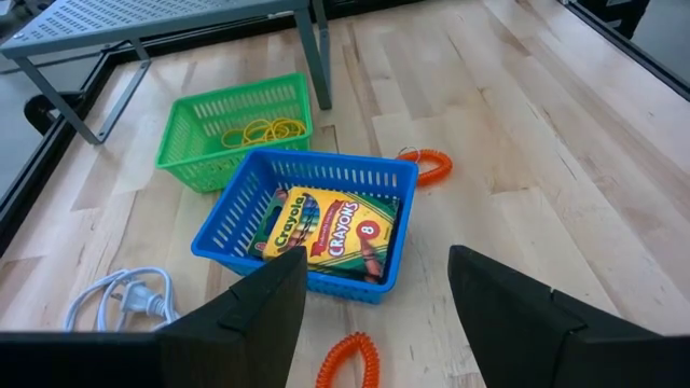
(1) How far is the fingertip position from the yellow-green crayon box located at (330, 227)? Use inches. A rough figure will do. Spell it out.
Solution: Seven inches.
